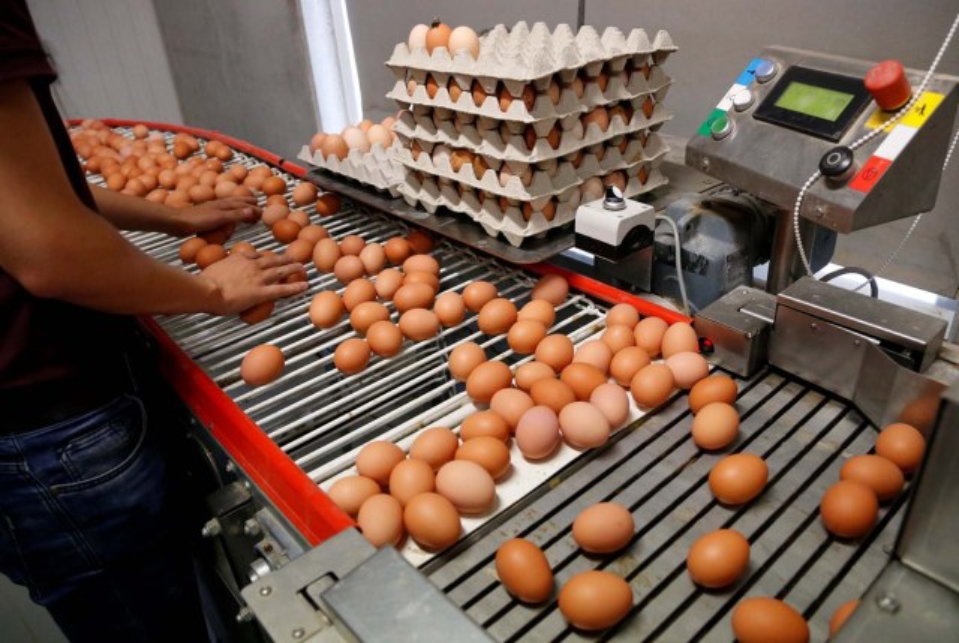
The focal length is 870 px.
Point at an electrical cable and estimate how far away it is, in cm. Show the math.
Location: (678, 261)
Edges: (667, 216), (688, 315)
Apparent size = √((688 - 667)² + (315 - 216)²) = 101 px
True size ≈ 11.3 cm
Depth = focal length · true size / apparent size = 870 · 11.3 / 101 = 97.3 cm
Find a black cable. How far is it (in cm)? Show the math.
Location: (854, 272)
Edges: (823, 275), (878, 287)
Apparent size = √((878 - 823)² + (287 - 275)²) = 56 px
True size ≈ 6.0 cm
Depth = focal length · true size / apparent size = 870 · 6.0 / 56 = 93.2 cm
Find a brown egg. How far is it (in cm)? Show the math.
Location: (595, 600)
Edges: (559, 603), (631, 597)
Apparent size = √((631 - 559)² + (603 - 597)²) = 72 px
True size ≈ 5.4 cm
Depth = focal length · true size / apparent size = 870 · 5.4 / 72 = 65.2 cm
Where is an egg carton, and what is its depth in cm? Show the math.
Location: (537, 56)
Edges: (387, 65), (675, 47)
Apparent size = √((675 - 387)² + (65 - 47)²) = 289 px
True size ≈ 33.9 cm
Depth = focal length · true size / apparent size = 870 · 33.9 / 289 = 102.1 cm
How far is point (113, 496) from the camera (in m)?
0.914
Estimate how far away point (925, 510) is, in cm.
56.8
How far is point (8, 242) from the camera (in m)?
0.716
